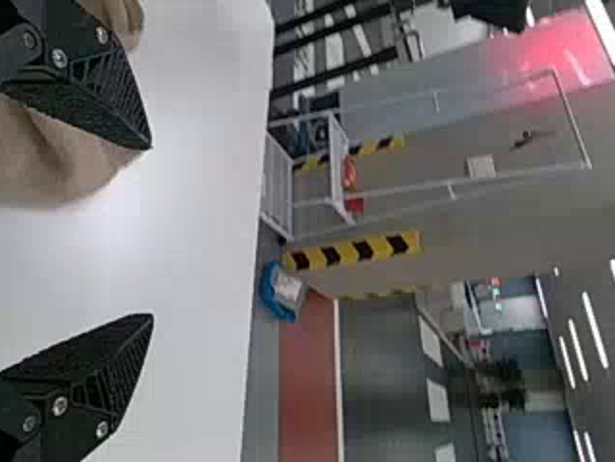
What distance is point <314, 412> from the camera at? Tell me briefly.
Looks like 2.51 m.
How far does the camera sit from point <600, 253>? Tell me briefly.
Looks like 2.29 m.
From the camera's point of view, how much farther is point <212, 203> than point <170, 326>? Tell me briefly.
It's 0.11 m farther away.
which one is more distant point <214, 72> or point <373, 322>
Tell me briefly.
My answer is point <373, 322>.
